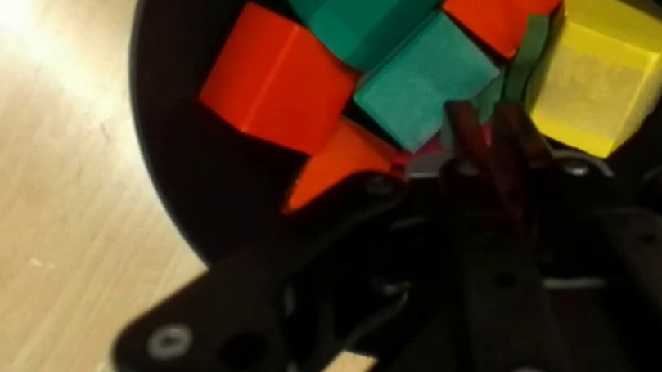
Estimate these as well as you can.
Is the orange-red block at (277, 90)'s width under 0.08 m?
Yes.
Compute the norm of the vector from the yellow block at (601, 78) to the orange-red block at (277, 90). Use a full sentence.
As the crow flies, the yellow block at (601, 78) to the orange-red block at (277, 90) is 0.095 m.
